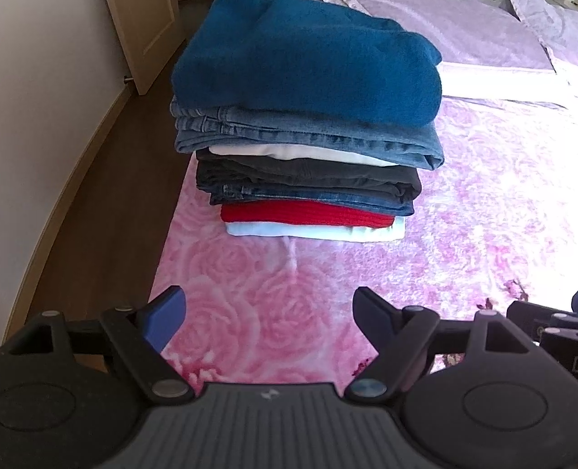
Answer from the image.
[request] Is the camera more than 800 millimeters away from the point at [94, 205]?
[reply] Yes.
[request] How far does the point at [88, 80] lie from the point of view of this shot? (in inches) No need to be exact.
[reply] I'd say 49 inches.
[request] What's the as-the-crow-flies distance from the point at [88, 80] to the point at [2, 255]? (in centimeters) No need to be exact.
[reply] It comes to 89 centimeters.
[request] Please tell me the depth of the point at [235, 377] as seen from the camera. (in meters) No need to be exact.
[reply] I'd say 0.37 meters.
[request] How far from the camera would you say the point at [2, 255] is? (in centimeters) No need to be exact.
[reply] The camera is 85 centimeters from the point at [2, 255].
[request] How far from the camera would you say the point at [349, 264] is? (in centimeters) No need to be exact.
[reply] Close to 47 centimeters.
